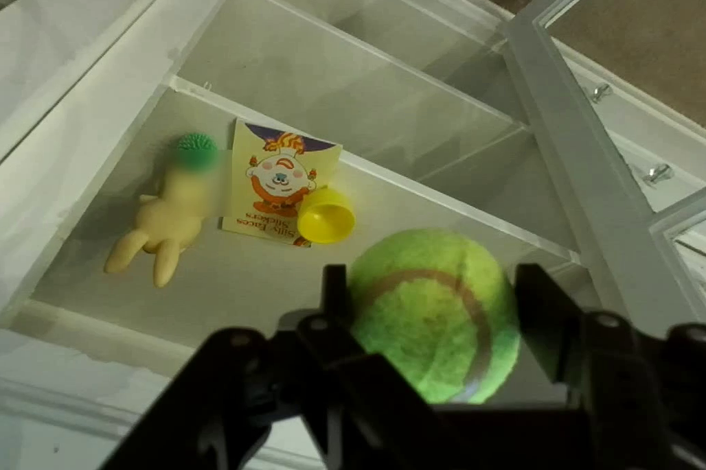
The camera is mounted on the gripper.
Query: How far should the jaws open to grab the green spiky ball located at (197, 148)? (Unit: meters)
Result: approx. 0.04 m
Query: How wide is the yellow cup from the gripper's point of view? (Unit: meters)
Result: approx. 0.05 m
Query: Which object has the greater depth, the yellow cup or the fuzzy yellow-green tennis ball located at (429, 285)?
Result: the yellow cup
